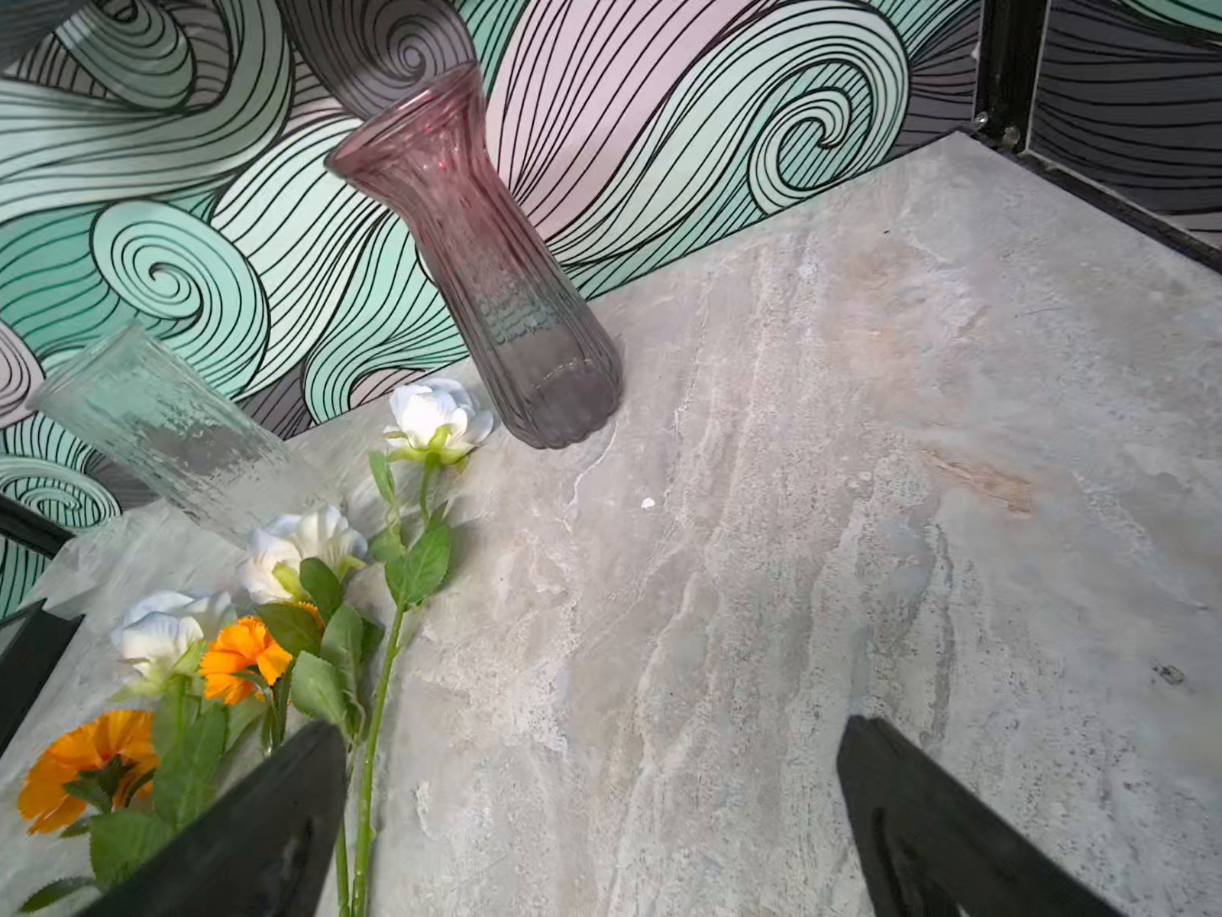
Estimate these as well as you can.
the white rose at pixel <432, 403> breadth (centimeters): 8.2
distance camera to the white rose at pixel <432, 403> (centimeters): 40.8
